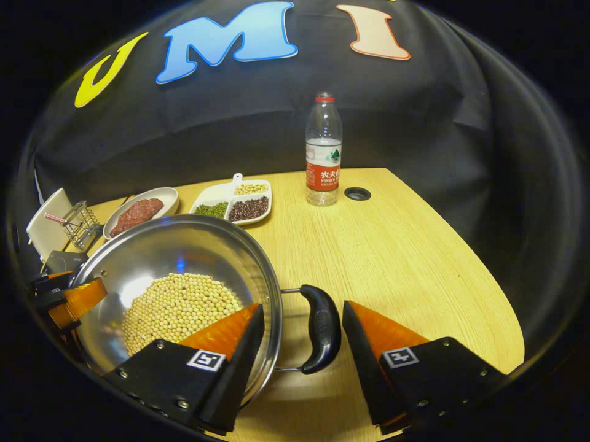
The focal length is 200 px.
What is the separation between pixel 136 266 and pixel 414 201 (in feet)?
1.59

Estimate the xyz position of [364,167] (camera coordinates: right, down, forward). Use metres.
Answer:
(0.181, -0.159, 0.481)

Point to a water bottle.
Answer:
[323, 150]

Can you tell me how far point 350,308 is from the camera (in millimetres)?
123

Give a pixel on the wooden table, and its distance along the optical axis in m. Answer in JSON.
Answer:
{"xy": [410, 258], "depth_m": 0.229}

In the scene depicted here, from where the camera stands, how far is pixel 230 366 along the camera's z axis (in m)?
0.06

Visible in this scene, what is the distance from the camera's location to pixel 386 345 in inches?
2.94

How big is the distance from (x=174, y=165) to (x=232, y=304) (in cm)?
44.5

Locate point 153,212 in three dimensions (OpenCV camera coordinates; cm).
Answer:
(-30.7, -2.3, 35.2)

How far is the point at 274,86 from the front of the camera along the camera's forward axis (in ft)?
1.11

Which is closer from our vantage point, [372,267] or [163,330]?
[163,330]

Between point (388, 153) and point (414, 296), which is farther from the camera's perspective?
point (388, 153)

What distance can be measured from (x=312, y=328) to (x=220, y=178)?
0.47 m

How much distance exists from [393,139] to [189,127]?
507 millimetres

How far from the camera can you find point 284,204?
36.3 cm

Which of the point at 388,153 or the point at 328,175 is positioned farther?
the point at 388,153

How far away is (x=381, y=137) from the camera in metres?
0.42

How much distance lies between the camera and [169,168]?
437mm

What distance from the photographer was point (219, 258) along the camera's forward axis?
20.1cm
